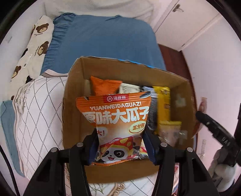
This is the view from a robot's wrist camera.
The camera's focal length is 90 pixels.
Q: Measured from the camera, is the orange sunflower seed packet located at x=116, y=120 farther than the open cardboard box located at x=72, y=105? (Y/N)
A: N.
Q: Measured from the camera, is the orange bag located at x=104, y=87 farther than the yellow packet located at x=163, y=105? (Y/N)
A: N.
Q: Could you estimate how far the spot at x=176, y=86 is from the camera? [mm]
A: 290 millimetres.
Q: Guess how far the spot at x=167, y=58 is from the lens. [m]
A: 1.415 metres.
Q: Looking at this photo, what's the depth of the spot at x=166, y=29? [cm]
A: 106.2 centimetres.
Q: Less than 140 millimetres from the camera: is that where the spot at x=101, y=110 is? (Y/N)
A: Y.
